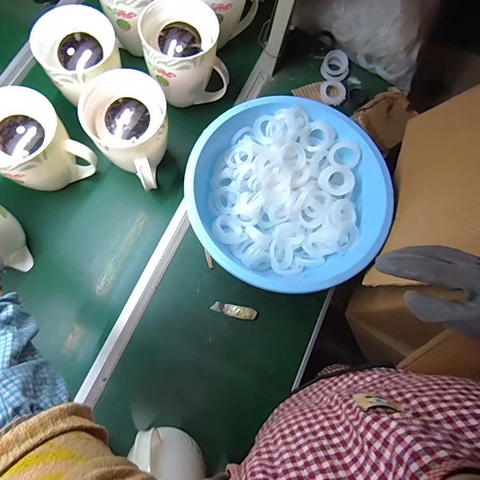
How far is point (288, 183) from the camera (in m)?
0.555
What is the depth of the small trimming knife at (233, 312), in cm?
63.2
